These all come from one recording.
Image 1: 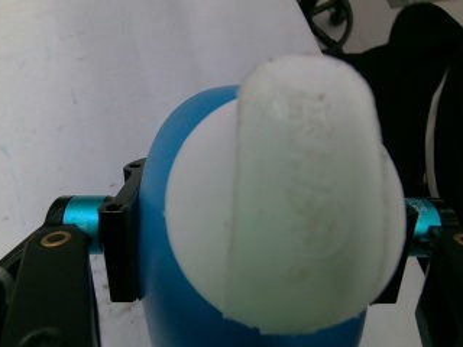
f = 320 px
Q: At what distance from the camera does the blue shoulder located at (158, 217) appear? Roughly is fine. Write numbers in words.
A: Three inches
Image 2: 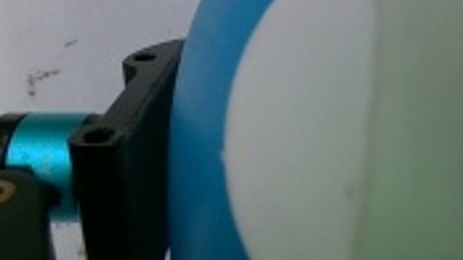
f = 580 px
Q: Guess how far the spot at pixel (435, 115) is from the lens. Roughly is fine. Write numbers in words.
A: Two inches
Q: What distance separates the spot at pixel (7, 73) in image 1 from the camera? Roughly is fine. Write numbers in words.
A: Eleven inches
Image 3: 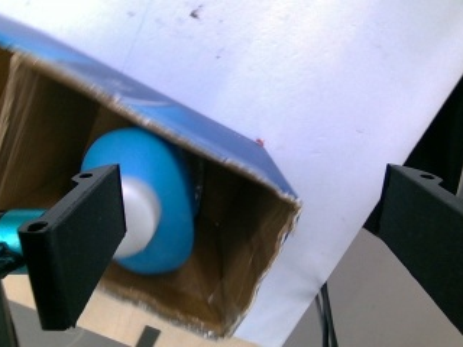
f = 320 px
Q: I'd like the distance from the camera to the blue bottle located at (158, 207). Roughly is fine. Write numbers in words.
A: Five inches
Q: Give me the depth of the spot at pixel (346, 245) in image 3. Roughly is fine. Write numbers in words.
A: Fourteen inches
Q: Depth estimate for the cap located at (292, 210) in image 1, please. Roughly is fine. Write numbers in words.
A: Two inches
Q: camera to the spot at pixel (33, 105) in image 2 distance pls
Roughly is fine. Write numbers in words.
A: Nine inches
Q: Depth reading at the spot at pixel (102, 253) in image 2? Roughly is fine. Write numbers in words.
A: Three inches
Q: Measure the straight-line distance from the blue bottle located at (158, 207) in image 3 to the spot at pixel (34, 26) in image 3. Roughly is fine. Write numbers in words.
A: Ten inches
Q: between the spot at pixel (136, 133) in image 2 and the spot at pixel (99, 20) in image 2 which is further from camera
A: The spot at pixel (99, 20) in image 2
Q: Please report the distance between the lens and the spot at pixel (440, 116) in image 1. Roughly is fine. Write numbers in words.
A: Fifteen inches
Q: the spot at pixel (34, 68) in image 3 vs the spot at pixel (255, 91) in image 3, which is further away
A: The spot at pixel (255, 91) in image 3
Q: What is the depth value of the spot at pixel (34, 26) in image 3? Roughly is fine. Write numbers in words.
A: Eleven inches
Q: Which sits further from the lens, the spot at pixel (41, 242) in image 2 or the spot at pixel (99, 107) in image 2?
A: The spot at pixel (99, 107) in image 2
